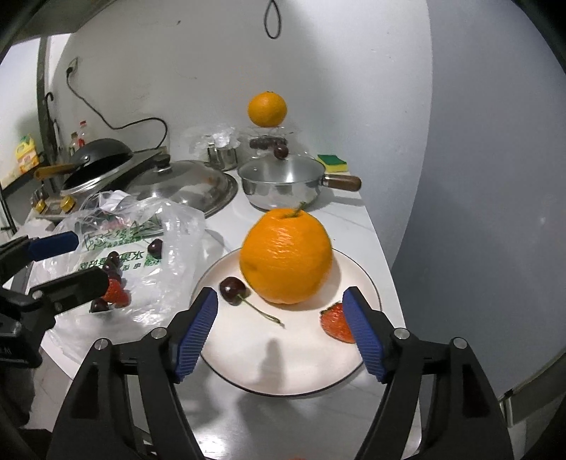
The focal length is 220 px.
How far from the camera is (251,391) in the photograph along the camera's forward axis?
4.94 inches

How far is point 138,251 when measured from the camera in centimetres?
31.1

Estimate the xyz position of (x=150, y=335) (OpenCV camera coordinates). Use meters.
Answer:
(-0.052, 0.042, 0.070)

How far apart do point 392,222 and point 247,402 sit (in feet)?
2.528

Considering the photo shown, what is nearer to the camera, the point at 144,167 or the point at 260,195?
the point at 260,195

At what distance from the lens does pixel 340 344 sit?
0.590 feet

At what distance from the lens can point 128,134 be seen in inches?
25.40

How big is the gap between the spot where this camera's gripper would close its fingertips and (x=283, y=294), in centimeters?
6.2

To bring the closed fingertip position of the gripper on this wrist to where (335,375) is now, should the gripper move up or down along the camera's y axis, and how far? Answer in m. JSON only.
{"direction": "down", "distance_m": 0.078}

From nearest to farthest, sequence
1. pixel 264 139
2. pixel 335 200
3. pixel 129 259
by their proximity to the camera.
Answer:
pixel 129 259 < pixel 335 200 < pixel 264 139

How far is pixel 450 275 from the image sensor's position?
0.314 metres

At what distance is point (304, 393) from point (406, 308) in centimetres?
47.8

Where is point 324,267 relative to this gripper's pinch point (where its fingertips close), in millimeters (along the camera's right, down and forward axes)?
(39, -5, 62)

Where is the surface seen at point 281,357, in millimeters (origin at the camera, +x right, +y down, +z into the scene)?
(2, 113, 173)

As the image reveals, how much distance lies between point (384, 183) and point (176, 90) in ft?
2.529

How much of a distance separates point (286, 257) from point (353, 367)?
0.108 meters

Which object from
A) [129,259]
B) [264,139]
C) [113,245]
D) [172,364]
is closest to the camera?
[172,364]

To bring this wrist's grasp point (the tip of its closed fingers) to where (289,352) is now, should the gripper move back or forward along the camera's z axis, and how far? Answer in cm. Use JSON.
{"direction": "forward", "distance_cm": 4.8}

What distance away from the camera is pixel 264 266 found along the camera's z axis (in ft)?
0.600

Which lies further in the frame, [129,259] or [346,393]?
[129,259]

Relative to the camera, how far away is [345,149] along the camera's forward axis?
0.621 metres

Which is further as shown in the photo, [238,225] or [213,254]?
[238,225]

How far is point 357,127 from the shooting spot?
1.885 feet

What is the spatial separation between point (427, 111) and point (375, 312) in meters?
0.721

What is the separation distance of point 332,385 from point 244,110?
683 millimetres

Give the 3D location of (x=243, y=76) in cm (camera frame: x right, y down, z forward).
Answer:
(-10.8, -46.4, 52.5)

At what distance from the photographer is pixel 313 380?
147 millimetres
